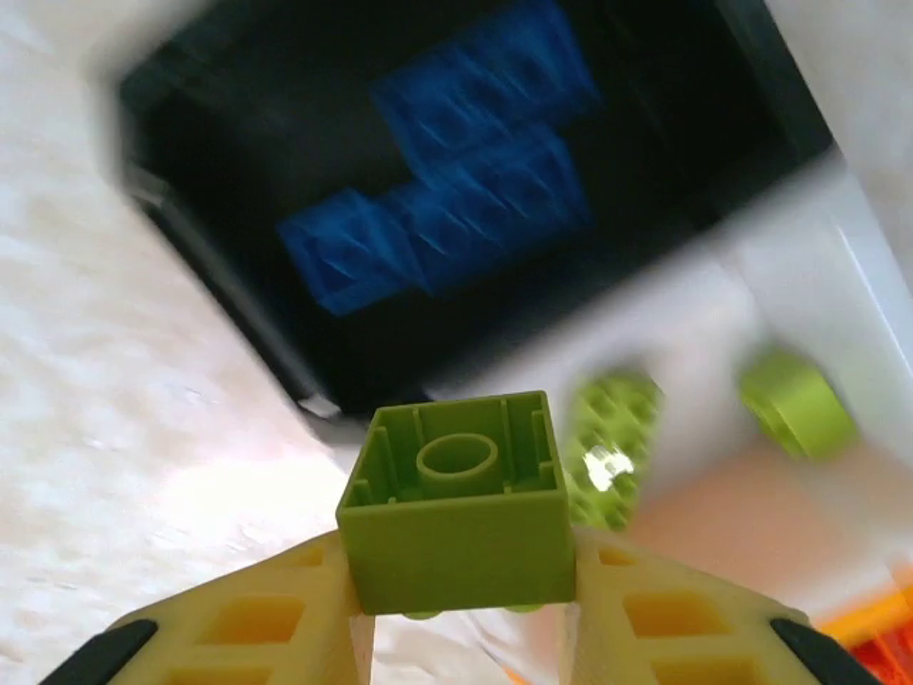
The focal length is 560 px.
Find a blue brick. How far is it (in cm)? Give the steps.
Pixel: (515, 70)
Edge pixels: (398, 141), (575, 44)
Apparent span = sqrt((575 - 398)**2 + (141 - 44)**2) = 202 px
Physical span ~ 6.5 cm
Distance = focal length * physical span / apparent span = 560 * 6.5 / 202 = 18.0 cm
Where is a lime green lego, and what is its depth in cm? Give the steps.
Pixel: (454, 520)
Edge pixels: (337, 519), (567, 495)
Apparent span = sqrt((567 - 337)**2 + (519 - 495)**2) = 231 px
Physical span ~ 3.2 cm
Distance = focal length * physical span / apparent span = 560 * 3.2 / 231 = 7.8 cm
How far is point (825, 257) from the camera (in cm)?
15.2
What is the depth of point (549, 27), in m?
0.179
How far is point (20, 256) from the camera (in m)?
0.230
